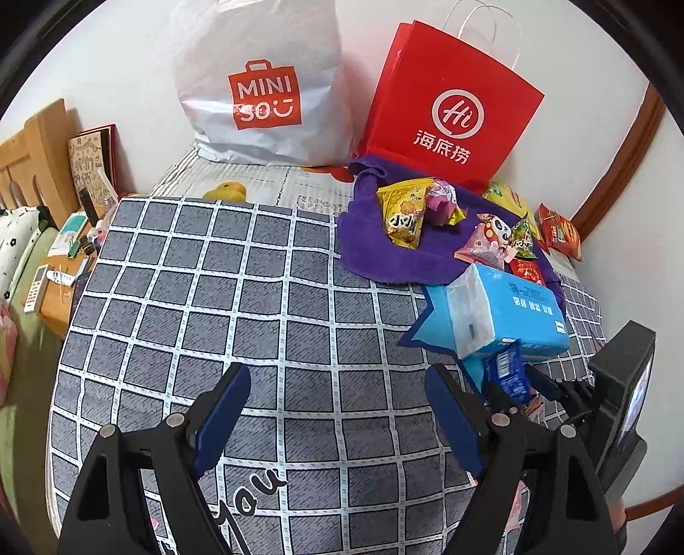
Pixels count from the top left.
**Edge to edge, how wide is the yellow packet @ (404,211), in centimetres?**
Around 4.8 cm, I'd say.

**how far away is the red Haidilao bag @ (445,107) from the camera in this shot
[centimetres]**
Estimated at 28.5 cm.

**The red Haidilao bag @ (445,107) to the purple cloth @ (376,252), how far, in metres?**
The distance is about 0.268 m.

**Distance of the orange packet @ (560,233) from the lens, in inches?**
Around 18.4 in.

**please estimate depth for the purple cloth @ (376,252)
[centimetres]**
I'd estimate 24.0 cm.

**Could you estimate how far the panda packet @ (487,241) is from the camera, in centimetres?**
It's roughly 29.3 cm from the lens.

